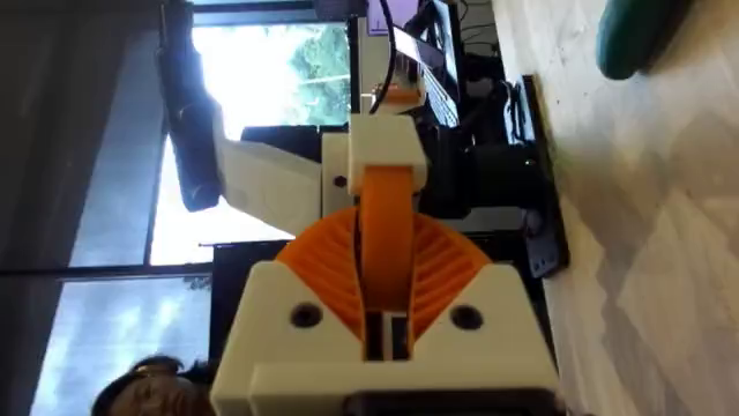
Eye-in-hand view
Q: The spot at pixel x=139, y=175 farther than the spot at pixel x=672, y=61 by? Round it. Answer in a sentence.
A: I'd say 2.2 m.
Q: What distance separates the spot at pixel x=273, y=71 from the camera? Round it. Tell me briefly.
A: Roughly 3.0 m.
Q: does the camera sit more than 1.4 m from the spot at pixel x=39, y=318
Yes or no?
A: Yes
Q: What's the range from the camera to the spot at pixel x=253, y=164? Round it. Tell me briefly.
A: Somewhere near 0.3 m.
Q: depth of the spot at pixel x=109, y=283
Round it. Tell me briefly.
A: 2.3 m from the camera.
Q: Tell me the distance from the viewpoint to the spot at pixel x=43, y=246. Round it. Answer in a sentence.
A: I'd estimate 2.3 m.
Q: I want to know how far the spot at pixel x=273, y=71 is from the spot at pixel x=253, y=164. Round it. Tell me briefly.
A: Just about 3.0 m.
